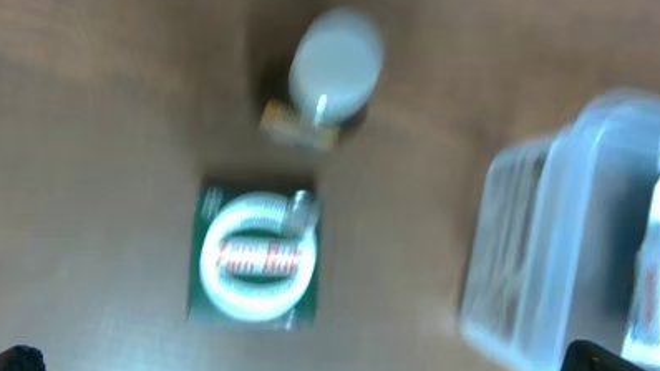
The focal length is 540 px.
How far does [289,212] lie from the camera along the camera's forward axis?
0.893ft

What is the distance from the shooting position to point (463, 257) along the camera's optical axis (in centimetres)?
31.6

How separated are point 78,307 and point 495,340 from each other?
209 mm

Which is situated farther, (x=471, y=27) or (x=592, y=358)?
(x=471, y=27)

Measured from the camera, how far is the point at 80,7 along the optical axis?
0.908 feet

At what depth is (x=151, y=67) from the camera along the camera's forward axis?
11.15 inches

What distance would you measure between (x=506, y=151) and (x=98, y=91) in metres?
0.227

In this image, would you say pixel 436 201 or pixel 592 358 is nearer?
pixel 592 358

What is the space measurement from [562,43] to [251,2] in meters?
0.189

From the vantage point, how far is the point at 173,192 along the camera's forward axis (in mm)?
283

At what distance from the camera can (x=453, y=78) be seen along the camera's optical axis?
319mm

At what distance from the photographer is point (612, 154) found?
1.105 feet

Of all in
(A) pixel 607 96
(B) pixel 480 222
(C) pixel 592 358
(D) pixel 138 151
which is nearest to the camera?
(C) pixel 592 358

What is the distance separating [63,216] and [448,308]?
0.217 meters

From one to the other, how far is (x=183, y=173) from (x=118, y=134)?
4.0 centimetres

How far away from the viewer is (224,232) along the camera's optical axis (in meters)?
0.263

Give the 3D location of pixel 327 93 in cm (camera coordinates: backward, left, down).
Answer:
(-18.9, 0.1, -3.2)

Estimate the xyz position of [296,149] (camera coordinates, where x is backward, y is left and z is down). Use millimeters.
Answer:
(-298, 19, -20)

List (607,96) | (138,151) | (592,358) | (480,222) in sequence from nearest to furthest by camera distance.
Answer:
(592,358)
(138,151)
(480,222)
(607,96)

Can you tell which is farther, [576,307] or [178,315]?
[576,307]

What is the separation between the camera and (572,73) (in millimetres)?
335

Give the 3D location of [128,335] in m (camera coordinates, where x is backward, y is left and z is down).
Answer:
(-0.276, 0.106, 0.079)

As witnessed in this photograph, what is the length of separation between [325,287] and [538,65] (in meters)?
0.183
